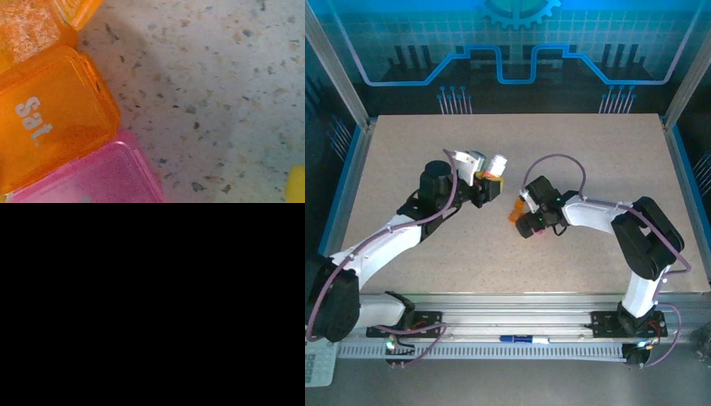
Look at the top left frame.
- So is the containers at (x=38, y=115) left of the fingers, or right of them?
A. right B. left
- B
